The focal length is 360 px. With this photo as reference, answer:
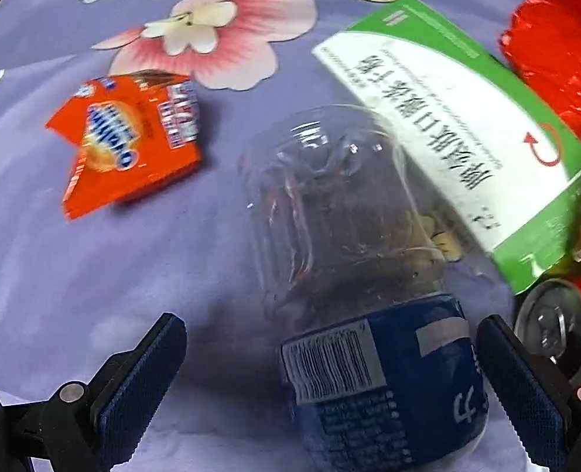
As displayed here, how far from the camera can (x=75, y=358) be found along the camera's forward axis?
0.14 m

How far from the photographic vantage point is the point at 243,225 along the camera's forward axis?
0.545ft

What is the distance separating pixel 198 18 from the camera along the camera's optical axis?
0.20 m

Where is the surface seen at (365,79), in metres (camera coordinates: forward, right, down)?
(0.165, 0.037, -0.078)

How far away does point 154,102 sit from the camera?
149mm

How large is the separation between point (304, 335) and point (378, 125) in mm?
97

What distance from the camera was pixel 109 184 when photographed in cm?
14.2

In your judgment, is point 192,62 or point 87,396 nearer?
point 87,396

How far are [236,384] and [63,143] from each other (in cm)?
17.6

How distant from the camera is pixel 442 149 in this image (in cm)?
14.6

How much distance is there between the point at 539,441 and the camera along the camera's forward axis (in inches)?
2.33

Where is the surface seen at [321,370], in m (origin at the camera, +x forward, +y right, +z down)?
(0.093, 0.008, 0.037)

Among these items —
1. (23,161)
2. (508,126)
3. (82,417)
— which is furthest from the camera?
(23,161)

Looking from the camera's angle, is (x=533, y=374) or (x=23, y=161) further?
(x=23, y=161)

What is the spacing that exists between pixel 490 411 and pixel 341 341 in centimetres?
9.9

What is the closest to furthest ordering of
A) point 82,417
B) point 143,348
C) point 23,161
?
point 82,417
point 143,348
point 23,161

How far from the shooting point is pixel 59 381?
13.4 cm

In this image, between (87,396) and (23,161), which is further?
(23,161)

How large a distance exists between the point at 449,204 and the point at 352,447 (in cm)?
10.5

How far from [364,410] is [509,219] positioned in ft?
0.33

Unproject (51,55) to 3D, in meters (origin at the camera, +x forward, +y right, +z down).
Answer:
(0.235, -0.216, -0.153)

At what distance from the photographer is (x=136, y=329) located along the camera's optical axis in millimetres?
144

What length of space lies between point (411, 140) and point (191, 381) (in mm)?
141
